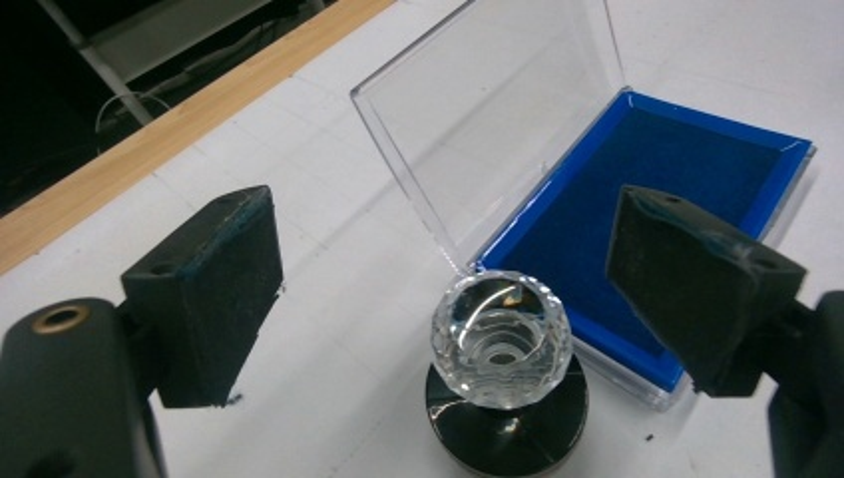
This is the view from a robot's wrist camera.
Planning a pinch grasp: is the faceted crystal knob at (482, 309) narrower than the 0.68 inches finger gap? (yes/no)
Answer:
No
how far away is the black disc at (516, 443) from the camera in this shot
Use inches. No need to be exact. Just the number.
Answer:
5
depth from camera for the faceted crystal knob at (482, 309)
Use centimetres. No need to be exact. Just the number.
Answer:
11
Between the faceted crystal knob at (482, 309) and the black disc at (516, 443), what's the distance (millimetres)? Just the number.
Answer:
50
